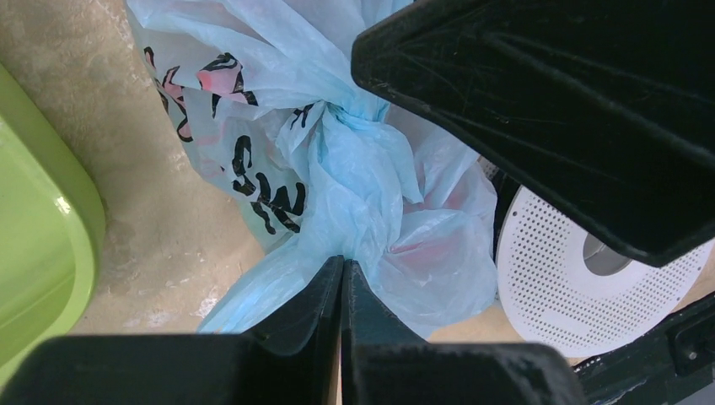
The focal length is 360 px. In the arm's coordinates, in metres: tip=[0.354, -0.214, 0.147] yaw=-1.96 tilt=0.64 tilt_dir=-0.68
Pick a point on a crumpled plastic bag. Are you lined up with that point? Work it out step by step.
Crumpled plastic bag: at (278, 181)
Spot straight below the gripper: (314, 197)
Error right in the picture ≈ -0.025 m
Error up in the picture ≈ 0.030 m
Picture right, in the arm's axes = (cos(yaw), sin(yaw)) = (cos(-1.96), sin(-1.96)) = (-0.379, -0.925)
Picture up, in the arm's axes = (-sin(yaw), cos(yaw)) = (0.925, -0.379)
Move = error right · picture right + error up · picture up = -0.025 · (-0.379, -0.925) + 0.030 · (0.925, -0.379) = (0.037, 0.012) m
Target = tip + move = (0.354, -0.214) + (0.037, 0.012) = (0.391, -0.202) m
Distance to move = √(0.037² + 0.012²) = 0.039 m
Lined up (within 0.02 m)? 0.039 ≥ 0.02, so no
